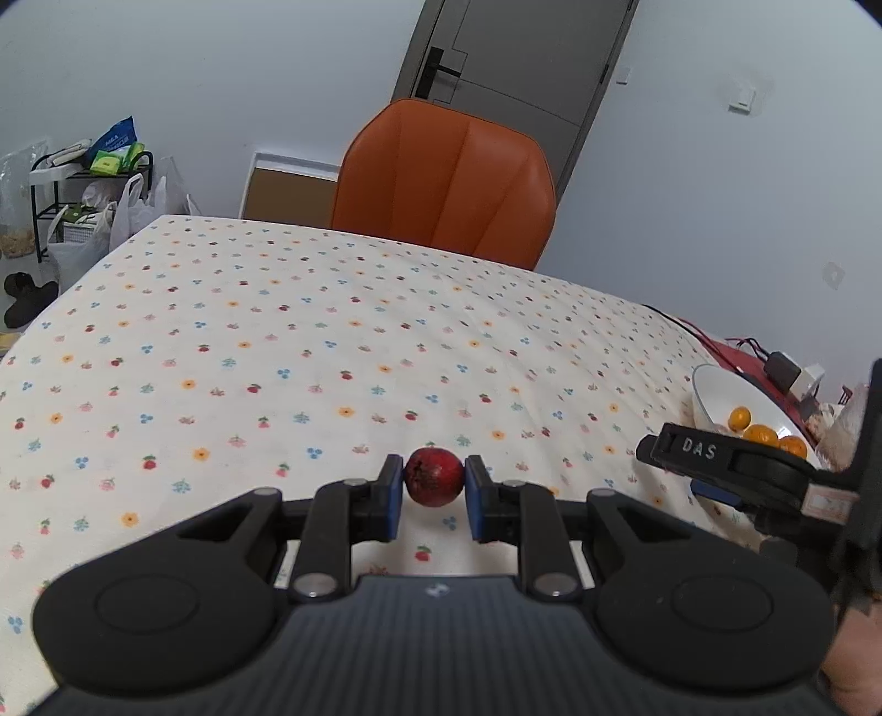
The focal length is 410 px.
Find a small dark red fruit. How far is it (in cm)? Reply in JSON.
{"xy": [434, 483], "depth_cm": 14.3}
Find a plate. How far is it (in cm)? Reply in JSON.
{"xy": [711, 386], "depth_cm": 34.4}
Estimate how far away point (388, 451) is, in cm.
20.6
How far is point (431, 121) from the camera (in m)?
0.81
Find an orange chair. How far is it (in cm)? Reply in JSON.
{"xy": [447, 182], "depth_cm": 87.9}
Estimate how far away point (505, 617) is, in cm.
5.2
